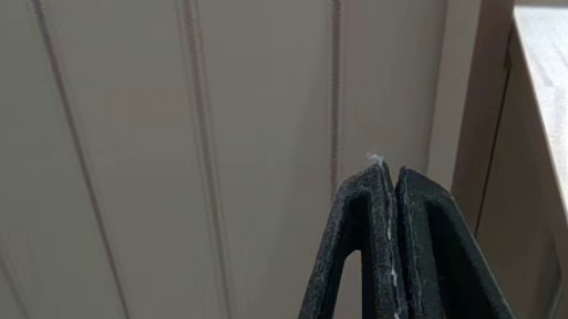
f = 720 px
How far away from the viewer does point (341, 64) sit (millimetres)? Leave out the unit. 449
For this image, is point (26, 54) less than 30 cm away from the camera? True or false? false
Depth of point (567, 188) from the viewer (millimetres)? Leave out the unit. 287
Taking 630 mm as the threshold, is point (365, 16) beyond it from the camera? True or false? false
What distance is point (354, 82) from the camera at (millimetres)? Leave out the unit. 457
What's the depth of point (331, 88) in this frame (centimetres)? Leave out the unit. 46.1
